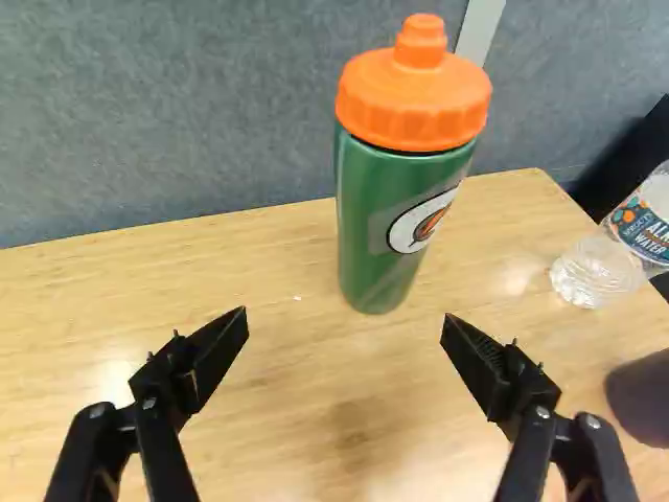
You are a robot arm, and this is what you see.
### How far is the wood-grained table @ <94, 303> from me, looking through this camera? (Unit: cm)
About 26.9 centimetres.

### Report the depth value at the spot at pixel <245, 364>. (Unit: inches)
9.3 inches, roughly.

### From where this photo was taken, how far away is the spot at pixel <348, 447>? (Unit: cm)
Maybe 20.1 centimetres.

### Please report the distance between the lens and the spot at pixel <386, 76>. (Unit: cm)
The spot at pixel <386, 76> sits about 10.3 centimetres away.

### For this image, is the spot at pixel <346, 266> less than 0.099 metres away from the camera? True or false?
false

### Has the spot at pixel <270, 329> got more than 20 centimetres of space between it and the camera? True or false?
true

